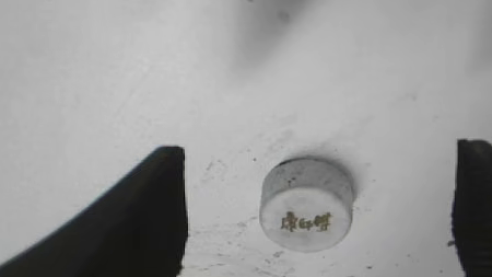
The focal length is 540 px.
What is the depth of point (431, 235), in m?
0.18
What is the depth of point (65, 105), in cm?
16.2
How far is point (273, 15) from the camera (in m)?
0.14
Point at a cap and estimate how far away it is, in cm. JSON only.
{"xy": [308, 205], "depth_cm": 16.3}
